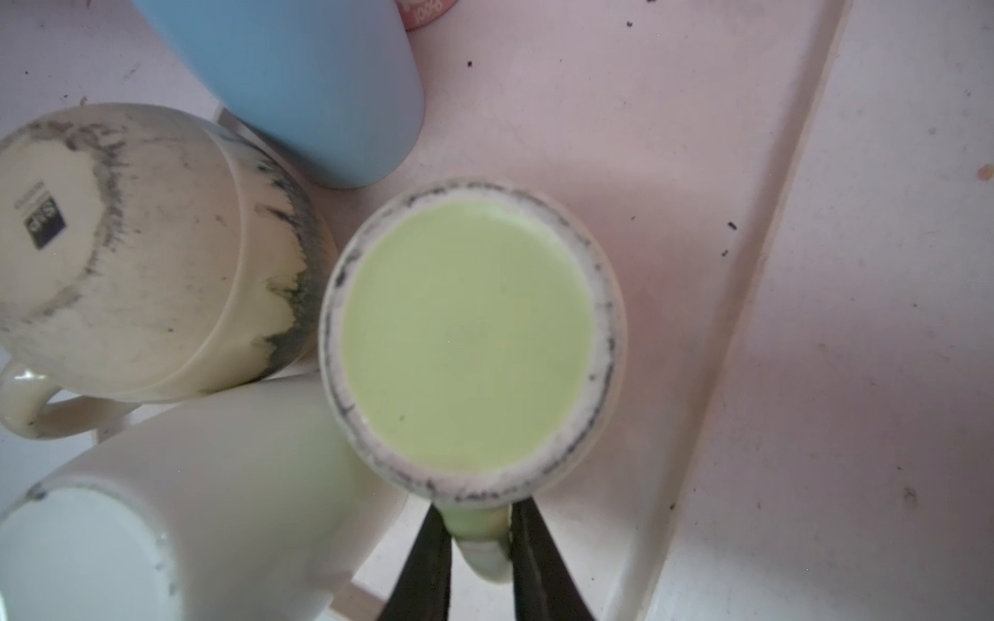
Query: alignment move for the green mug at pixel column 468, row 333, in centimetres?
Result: 0.1 cm to the left and 5.4 cm up to line up with the green mug at pixel column 468, row 333.
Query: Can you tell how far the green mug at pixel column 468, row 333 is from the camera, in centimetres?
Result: It's about 6.6 cm away.
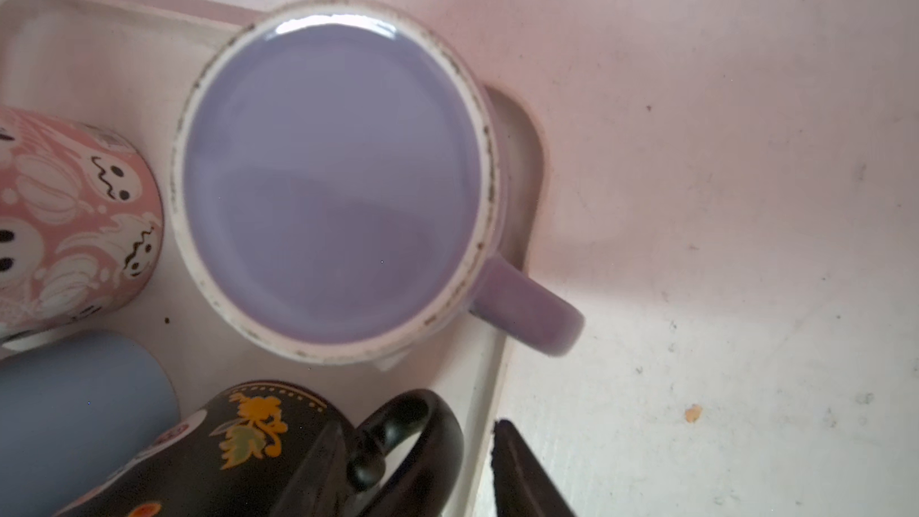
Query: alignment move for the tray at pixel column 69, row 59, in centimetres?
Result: 16.3 cm to the left and 7.3 cm up to line up with the tray.
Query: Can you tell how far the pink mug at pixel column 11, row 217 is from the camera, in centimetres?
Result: It's about 12.0 cm away.
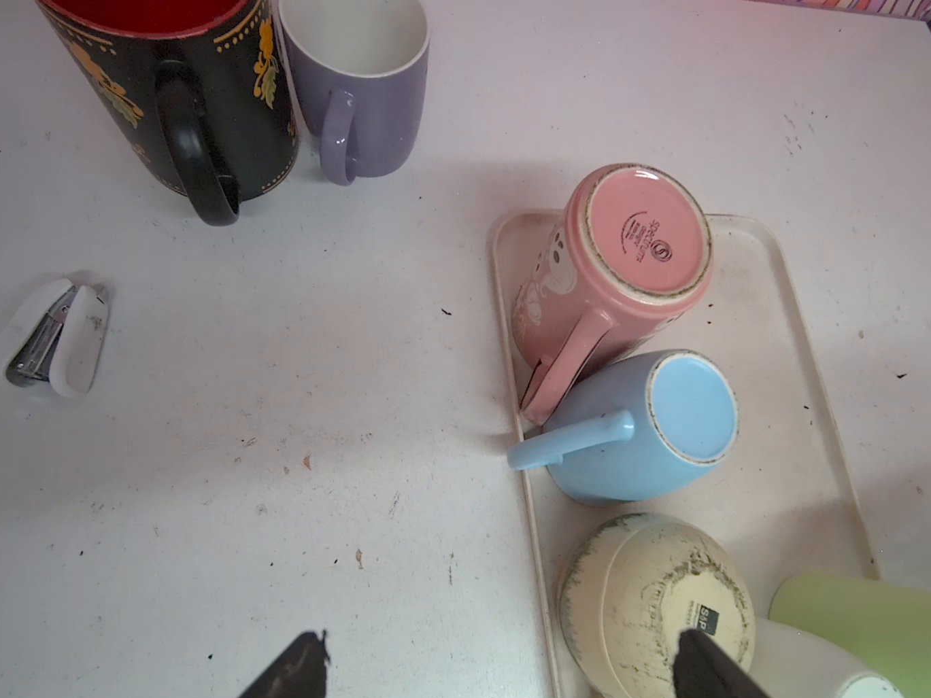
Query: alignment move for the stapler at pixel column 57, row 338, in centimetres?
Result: 23.7 cm to the left and 0.6 cm up to line up with the stapler at pixel column 57, row 338.
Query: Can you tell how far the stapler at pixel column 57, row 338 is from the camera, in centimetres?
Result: It's about 24.6 cm away.
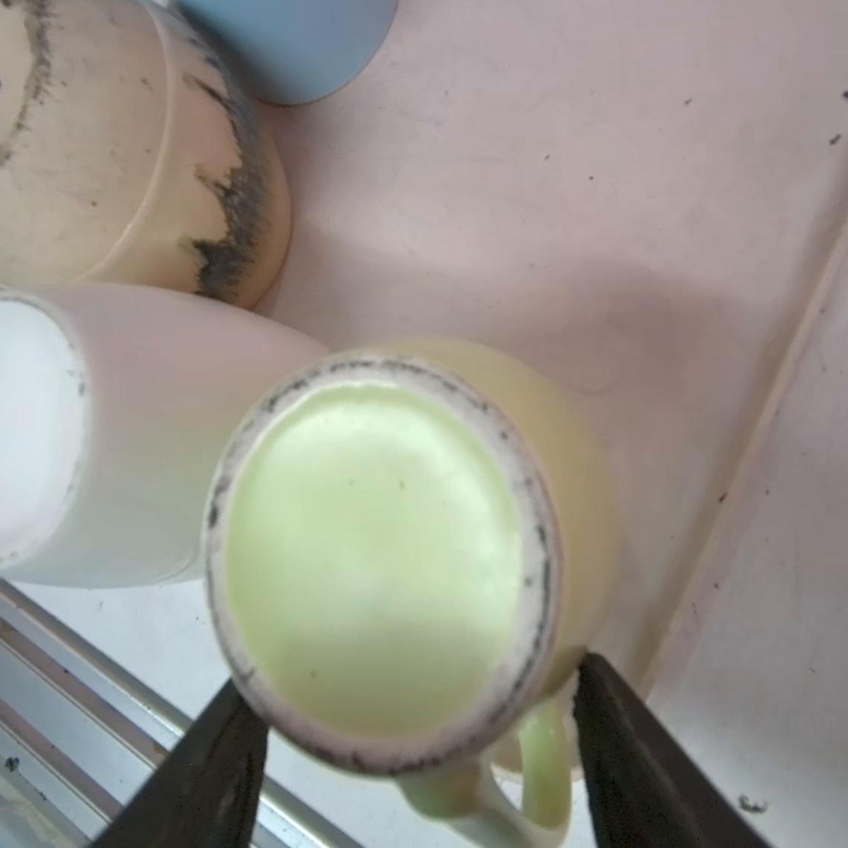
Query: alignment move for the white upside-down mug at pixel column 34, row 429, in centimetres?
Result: 7.1 cm to the left and 3.9 cm up to line up with the white upside-down mug at pixel column 34, row 429.
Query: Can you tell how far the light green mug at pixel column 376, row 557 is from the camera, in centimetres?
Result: It's about 7.2 cm away.
